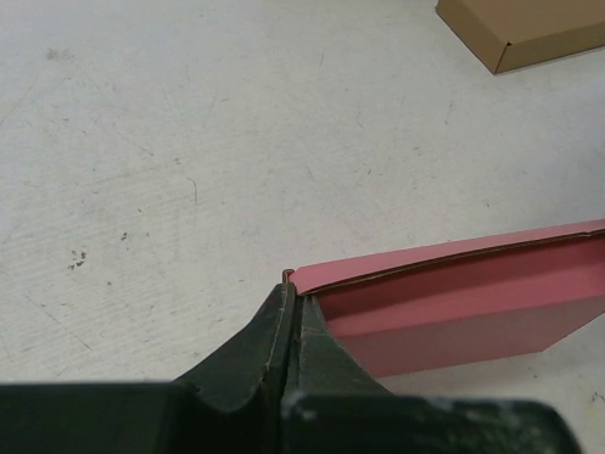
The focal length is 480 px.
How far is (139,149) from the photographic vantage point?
29.2 centimetres

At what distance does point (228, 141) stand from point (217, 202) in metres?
0.05

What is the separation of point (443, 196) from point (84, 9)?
300 millimetres

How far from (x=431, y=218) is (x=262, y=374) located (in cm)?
20.8

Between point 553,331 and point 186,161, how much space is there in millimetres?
213

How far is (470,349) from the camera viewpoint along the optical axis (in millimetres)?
196

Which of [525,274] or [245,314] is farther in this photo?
[245,314]

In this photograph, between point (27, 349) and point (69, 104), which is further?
point (69, 104)

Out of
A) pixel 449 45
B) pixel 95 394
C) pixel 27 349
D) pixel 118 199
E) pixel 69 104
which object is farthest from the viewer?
pixel 449 45

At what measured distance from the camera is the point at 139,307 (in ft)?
0.77

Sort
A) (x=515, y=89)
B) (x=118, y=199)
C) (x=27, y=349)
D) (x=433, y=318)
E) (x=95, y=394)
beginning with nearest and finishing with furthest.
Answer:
(x=95, y=394)
(x=433, y=318)
(x=27, y=349)
(x=118, y=199)
(x=515, y=89)

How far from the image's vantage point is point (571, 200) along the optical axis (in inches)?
11.13

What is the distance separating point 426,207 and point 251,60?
0.17 meters

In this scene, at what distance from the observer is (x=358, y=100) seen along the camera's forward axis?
32.4 cm

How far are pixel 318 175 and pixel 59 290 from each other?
15.2cm

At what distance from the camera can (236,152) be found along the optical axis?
0.961ft

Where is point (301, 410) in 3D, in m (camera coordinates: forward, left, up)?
(0.032, 0.000, -0.012)

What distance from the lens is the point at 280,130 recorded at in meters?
0.30

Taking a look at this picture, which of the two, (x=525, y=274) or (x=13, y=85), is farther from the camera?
(x=13, y=85)

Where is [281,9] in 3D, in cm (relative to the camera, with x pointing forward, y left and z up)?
(37.8, 1.6, 17.0)

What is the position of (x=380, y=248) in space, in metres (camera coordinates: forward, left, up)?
(0.258, -0.042, -0.012)

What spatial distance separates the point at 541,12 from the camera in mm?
347

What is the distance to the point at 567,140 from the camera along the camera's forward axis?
310mm
